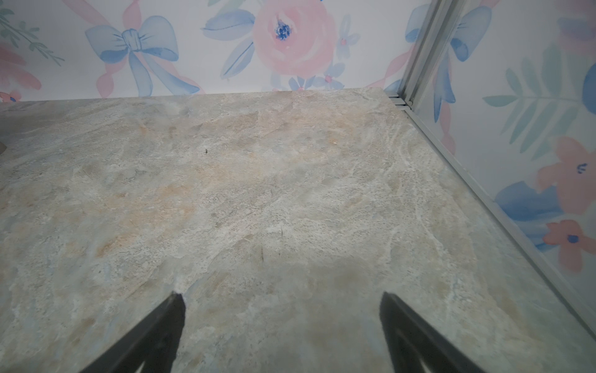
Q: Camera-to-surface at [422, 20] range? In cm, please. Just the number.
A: 35.6
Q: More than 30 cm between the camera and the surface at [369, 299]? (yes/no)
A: no
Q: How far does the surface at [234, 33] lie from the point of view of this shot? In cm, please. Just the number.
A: 35.4
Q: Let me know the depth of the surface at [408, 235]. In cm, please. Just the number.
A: 20.3
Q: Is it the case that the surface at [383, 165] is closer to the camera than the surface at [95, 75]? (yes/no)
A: yes
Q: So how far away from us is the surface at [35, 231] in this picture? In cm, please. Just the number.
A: 20.6
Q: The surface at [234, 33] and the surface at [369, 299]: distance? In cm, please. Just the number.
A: 40.6
